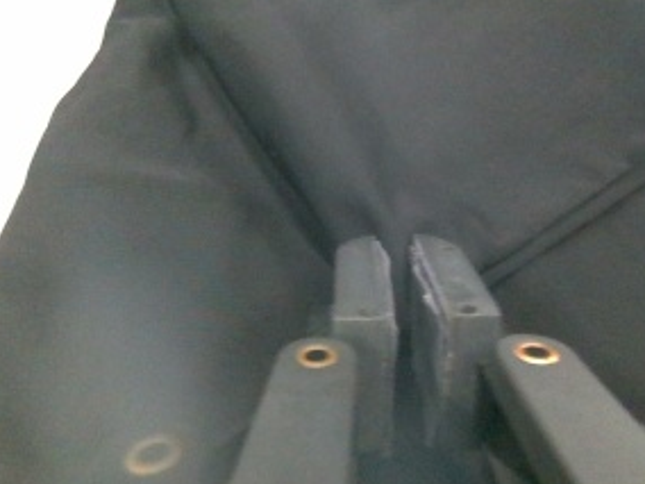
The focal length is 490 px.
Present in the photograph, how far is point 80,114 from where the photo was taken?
0.404 ft

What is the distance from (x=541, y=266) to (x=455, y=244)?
19 mm

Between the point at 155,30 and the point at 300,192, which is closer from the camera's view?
the point at 300,192

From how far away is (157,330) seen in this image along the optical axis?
9.7 centimetres

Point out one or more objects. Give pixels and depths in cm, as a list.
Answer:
- cloth (462, 112): 12.6 cm

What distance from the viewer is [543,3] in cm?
13.8

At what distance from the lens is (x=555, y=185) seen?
0.112 m

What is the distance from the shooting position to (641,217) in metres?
0.106

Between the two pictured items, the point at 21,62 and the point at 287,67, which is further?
the point at 21,62

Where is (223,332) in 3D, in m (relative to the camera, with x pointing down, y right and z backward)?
(0.018, -0.019, -0.099)

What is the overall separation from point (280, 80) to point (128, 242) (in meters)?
0.057

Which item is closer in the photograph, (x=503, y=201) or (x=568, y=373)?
(x=568, y=373)

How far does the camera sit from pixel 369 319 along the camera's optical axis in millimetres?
76

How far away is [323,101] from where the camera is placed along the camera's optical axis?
12.6 cm

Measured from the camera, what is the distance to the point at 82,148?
0.115m

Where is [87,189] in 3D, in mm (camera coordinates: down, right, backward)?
(-11, -50, -108)

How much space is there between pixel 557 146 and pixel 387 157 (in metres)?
0.042

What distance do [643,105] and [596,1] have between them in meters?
0.035
